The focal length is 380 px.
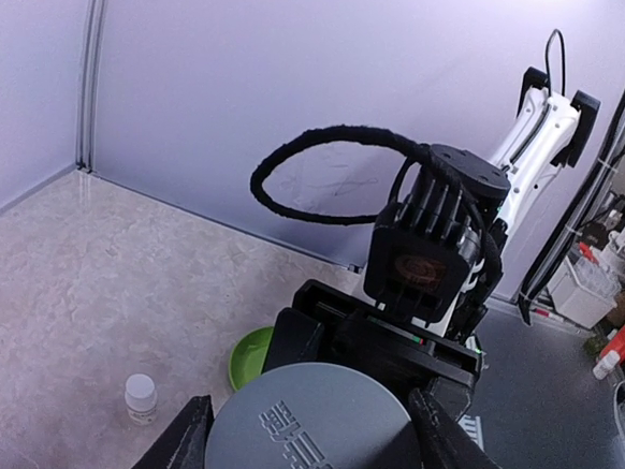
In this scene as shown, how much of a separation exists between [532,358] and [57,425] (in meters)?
0.733

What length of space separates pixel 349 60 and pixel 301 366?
23.25 inches

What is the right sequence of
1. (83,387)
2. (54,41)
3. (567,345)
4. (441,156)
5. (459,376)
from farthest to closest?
(567,345)
(54,41)
(83,387)
(441,156)
(459,376)

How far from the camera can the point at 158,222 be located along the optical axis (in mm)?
634

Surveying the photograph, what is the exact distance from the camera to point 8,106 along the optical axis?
1.566 feet

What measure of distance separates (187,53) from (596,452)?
100.3cm

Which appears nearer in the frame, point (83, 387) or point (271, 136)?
point (83, 387)

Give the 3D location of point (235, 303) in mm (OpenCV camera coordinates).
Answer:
(-111, 100, 536)

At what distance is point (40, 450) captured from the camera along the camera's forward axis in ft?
0.874

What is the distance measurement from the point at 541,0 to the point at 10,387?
0.912 m

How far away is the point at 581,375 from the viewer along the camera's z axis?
587 mm

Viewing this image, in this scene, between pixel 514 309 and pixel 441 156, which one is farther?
pixel 514 309

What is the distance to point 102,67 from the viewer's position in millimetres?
656

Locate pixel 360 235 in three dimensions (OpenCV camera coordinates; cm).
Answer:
(9.3, 0.2, 73.4)

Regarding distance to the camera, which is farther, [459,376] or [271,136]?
[271,136]

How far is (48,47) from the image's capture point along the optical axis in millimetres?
516

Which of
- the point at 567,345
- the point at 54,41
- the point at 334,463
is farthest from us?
the point at 567,345

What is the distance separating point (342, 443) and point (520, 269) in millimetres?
762

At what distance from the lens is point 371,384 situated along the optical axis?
0.084 meters

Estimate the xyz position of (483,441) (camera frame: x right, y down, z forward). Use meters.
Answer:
(0.233, 0.282, 0.428)

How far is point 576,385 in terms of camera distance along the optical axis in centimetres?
56.1

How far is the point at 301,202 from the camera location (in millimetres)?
729

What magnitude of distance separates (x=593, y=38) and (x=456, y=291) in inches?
25.78
